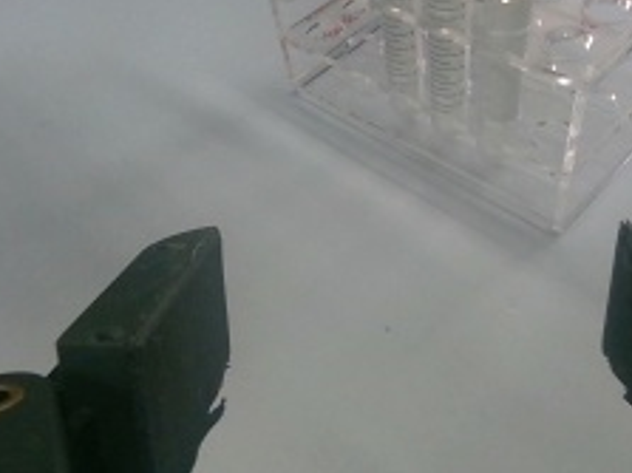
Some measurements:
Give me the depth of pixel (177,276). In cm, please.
Roughly 8.8 centimeters
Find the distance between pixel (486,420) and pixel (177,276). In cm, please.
Roughly 13.7 centimeters
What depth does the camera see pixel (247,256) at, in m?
Roughly 0.251 meters
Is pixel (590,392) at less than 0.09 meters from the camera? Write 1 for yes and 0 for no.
0
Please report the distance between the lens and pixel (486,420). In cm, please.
Roughly 19.0 centimeters
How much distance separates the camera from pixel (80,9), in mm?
Roughly 395 millimeters
